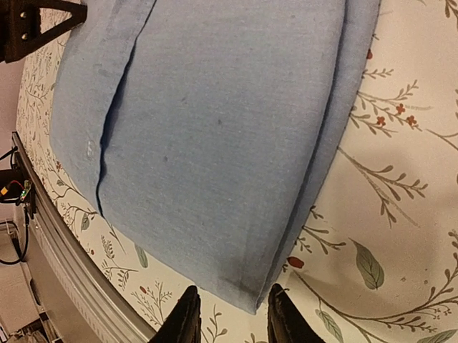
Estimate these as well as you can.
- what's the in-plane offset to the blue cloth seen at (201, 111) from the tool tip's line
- Getting the TCP in line with the blue cloth seen at (201, 111) takes 2 cm to the left and 6 cm up.
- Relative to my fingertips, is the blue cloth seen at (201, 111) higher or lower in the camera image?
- The blue cloth seen at (201, 111) is higher in the camera image.
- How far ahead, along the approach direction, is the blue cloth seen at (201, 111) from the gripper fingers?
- The forward distance from the fingertips along the gripper's axis to the blue cloth seen at (201, 111) is 5 cm.
